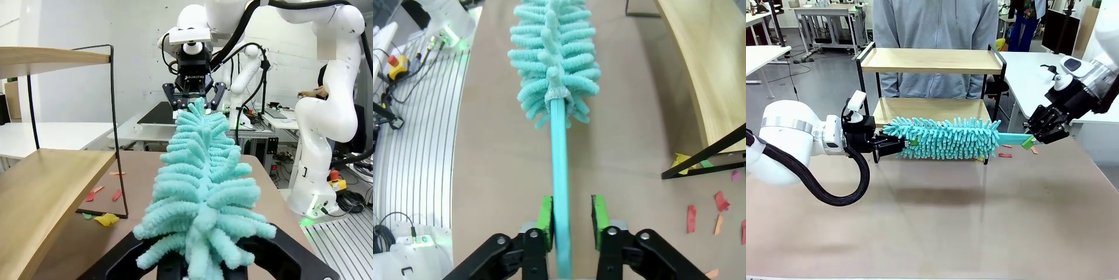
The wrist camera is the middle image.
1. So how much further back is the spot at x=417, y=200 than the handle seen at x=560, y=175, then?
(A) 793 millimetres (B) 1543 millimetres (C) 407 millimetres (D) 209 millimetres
C
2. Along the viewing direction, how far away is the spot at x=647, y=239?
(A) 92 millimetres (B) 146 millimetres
A
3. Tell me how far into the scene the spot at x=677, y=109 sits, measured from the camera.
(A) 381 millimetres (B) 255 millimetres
A
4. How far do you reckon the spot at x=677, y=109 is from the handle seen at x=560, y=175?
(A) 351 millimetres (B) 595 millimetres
A
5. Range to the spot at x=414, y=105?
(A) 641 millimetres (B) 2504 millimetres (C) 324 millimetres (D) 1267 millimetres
A
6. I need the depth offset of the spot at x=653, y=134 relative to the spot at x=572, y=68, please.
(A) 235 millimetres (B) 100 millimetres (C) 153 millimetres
A
